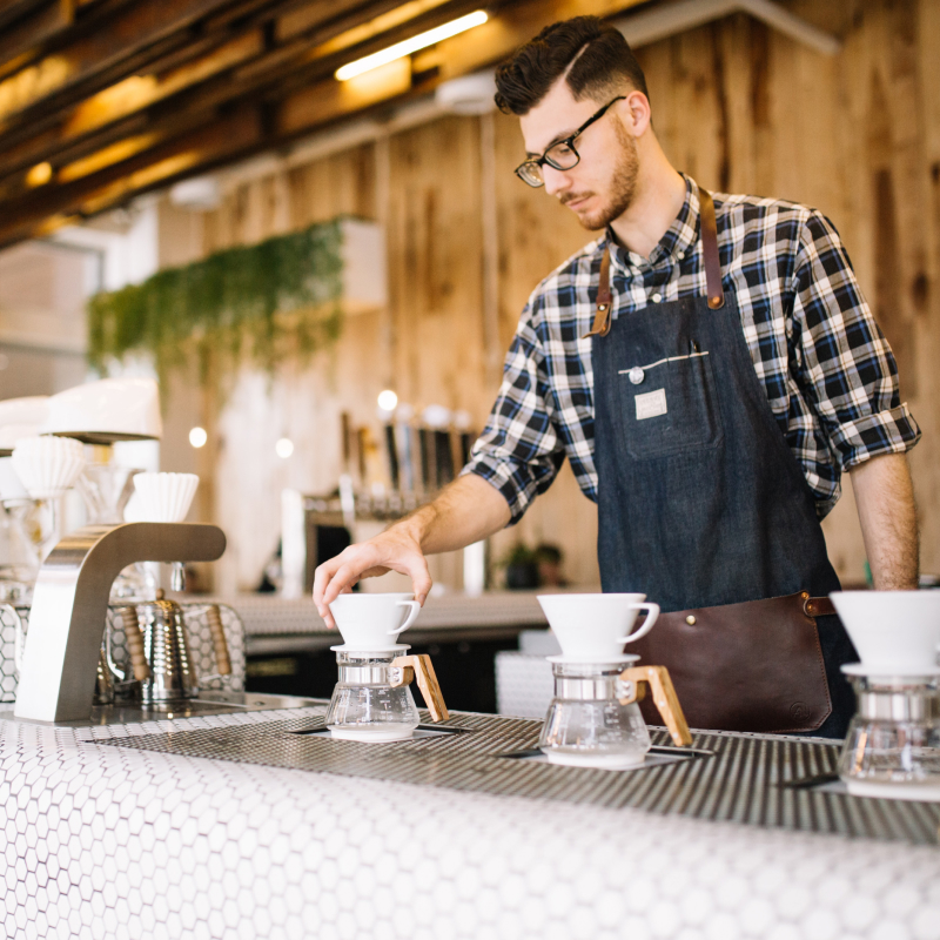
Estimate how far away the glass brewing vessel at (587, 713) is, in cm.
84.3
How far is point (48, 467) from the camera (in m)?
1.435
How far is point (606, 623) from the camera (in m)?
0.830
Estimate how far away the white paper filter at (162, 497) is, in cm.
139.6
